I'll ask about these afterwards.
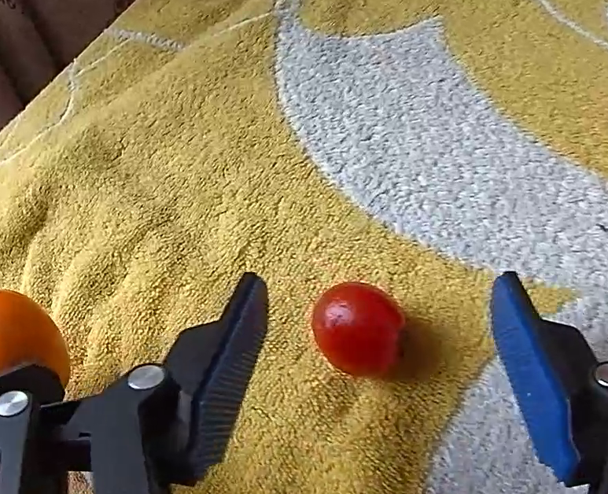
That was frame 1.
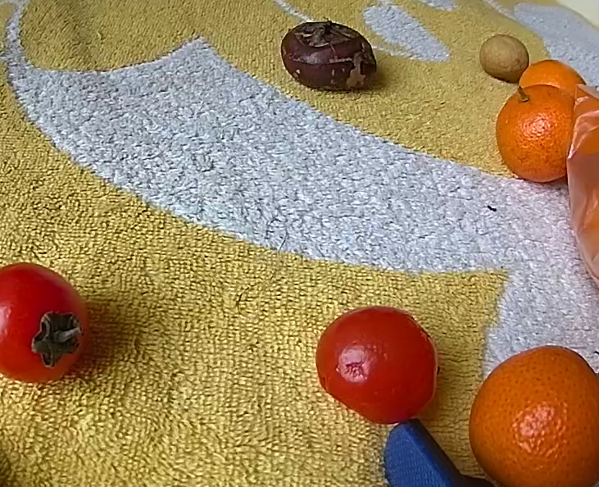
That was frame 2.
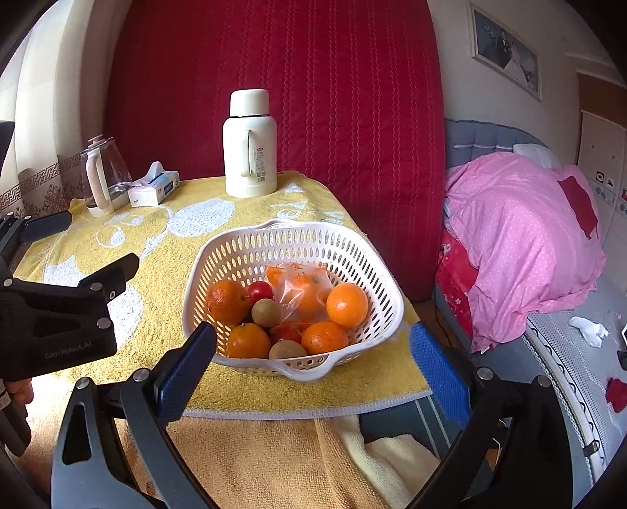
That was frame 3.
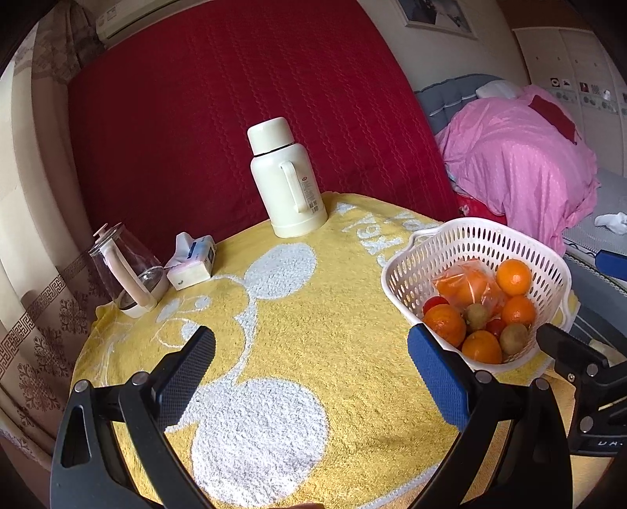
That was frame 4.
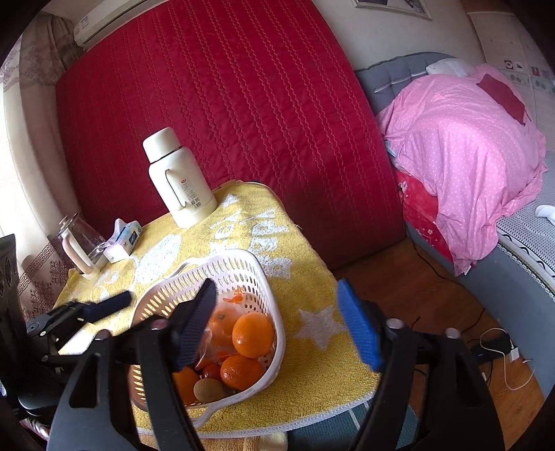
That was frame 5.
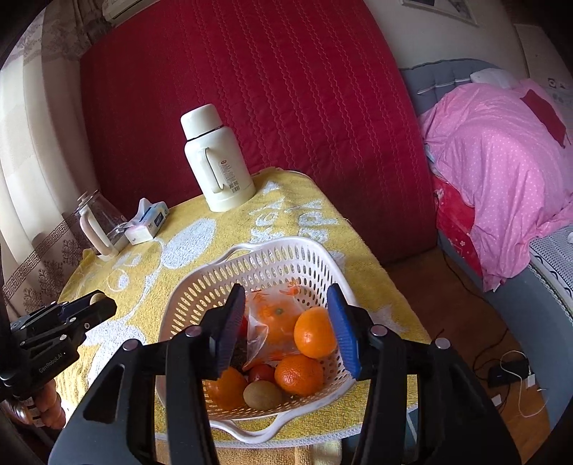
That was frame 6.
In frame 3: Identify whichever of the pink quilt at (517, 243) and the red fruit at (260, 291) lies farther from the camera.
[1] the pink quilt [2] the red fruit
[1] the pink quilt
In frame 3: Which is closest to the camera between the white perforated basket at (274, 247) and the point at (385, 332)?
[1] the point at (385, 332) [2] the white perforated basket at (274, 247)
[1] the point at (385, 332)
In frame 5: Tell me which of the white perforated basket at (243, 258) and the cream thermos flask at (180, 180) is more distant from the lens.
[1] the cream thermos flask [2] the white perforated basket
[1] the cream thermos flask
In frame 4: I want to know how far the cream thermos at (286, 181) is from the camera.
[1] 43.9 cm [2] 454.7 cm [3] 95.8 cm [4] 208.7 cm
[1] 43.9 cm
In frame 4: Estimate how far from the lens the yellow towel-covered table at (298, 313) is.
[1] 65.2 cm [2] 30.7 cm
[2] 30.7 cm
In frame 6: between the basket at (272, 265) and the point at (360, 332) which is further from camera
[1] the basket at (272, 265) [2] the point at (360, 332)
[1] the basket at (272, 265)
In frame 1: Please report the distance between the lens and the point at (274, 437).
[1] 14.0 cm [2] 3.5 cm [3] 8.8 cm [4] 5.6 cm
[1] 14.0 cm
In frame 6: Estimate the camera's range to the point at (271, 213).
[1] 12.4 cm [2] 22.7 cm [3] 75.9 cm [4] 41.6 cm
[4] 41.6 cm
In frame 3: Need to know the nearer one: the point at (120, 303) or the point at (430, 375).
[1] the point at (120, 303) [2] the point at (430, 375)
[2] the point at (430, 375)
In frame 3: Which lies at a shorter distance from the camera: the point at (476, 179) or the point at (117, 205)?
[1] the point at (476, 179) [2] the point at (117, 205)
[2] the point at (117, 205)
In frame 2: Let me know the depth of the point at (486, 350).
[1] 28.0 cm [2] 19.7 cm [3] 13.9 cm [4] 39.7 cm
[3] 13.9 cm
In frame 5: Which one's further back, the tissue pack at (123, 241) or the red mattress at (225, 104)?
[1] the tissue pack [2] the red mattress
[2] the red mattress
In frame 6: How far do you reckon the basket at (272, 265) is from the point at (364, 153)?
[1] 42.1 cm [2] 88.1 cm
[2] 88.1 cm
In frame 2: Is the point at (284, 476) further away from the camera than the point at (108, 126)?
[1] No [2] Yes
[1] No
